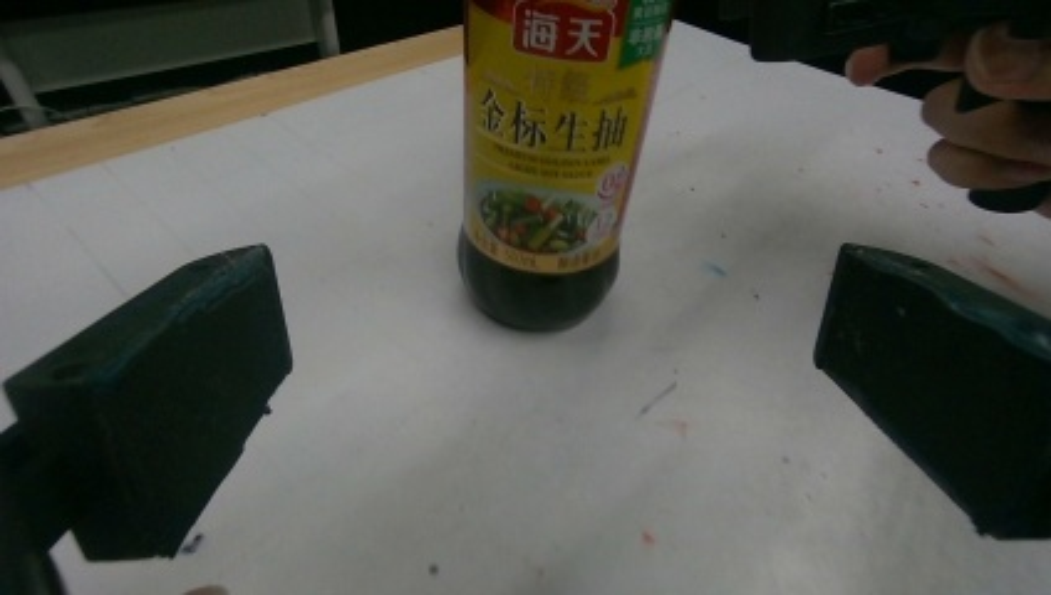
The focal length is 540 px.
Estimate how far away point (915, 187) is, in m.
0.33
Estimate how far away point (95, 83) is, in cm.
127.1
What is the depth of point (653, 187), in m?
0.30
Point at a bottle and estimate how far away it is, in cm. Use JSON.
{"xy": [558, 149], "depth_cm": 15.6}
